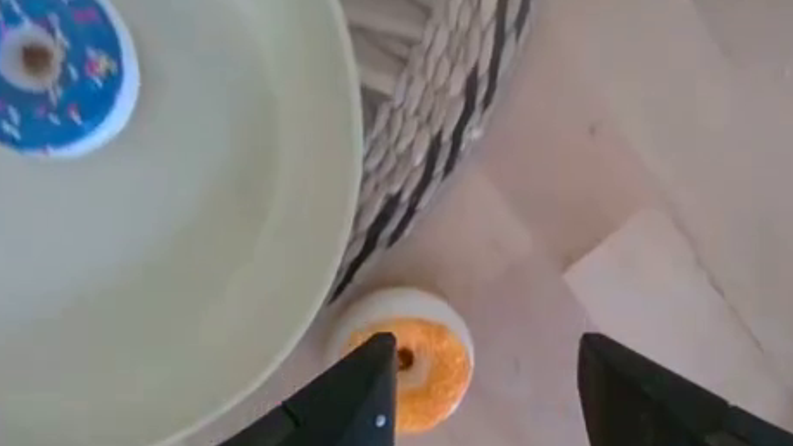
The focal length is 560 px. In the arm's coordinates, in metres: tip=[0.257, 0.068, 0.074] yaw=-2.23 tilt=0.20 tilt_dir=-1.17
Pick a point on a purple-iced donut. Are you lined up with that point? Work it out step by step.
Purple-iced donut: pixel (28, 57)
Where the gripper would land: (452, 271)
Gap right in the picture ≈ -0.116 m
Gap up in the picture ≈ 0.067 m
Picture right, in the arm's axes = (cos(yaw), sin(yaw)) = (cos(-2.23), sin(-2.23)) = (-0.612, -0.790)
Picture up, in the arm's axes = (-sin(yaw), cos(yaw)) = (0.790, -0.612)
Move = gap right × picture right + gap up × picture up = -0.116 × (-0.612, -0.790) + 0.067 × (0.790, -0.612) = (0.124, 0.051) m
Target = tip + move = (0.257, 0.068) + (0.124, 0.051) = (0.381, 0.119) m
Distance to move = √(0.124² + 0.051²) = 0.134 m
Lined up (within 0.02 m)? 0.134 ≥ 0.02, so no
